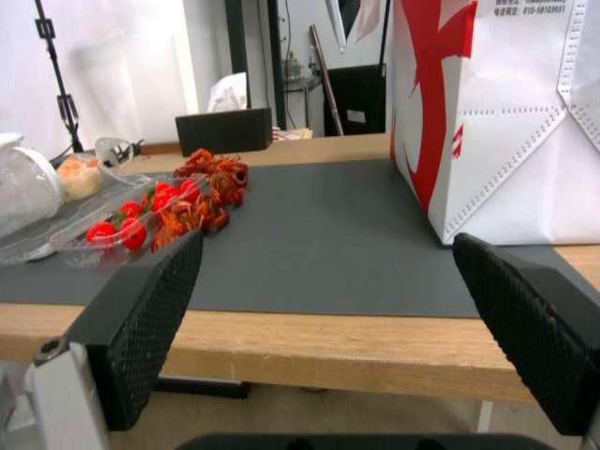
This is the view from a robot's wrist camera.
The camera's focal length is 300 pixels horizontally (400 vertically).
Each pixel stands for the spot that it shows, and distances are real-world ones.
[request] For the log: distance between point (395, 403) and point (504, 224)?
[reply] ~98.9 cm
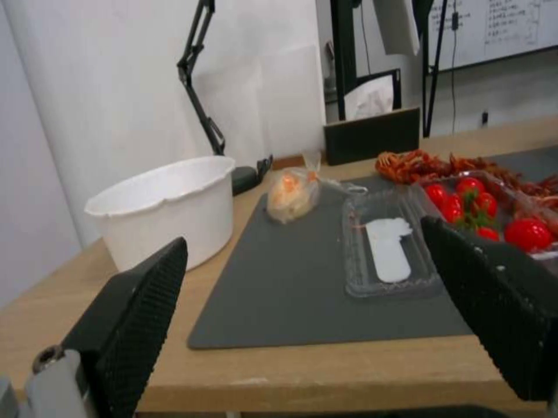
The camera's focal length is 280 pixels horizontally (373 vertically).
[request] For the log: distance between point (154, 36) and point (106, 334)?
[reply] ~89.8 cm
